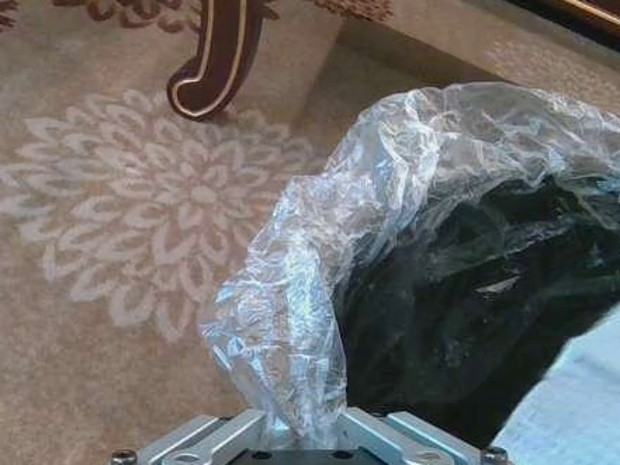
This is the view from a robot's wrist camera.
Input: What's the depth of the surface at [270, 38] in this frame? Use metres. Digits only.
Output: 1.049
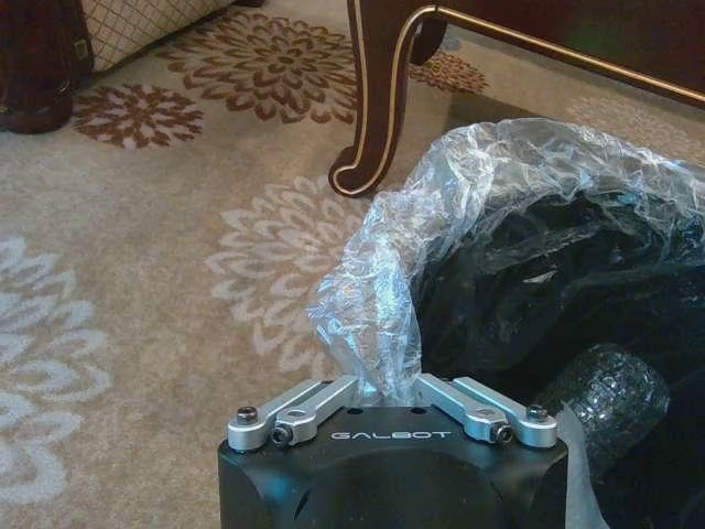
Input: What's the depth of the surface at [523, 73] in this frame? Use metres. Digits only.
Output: 1.411
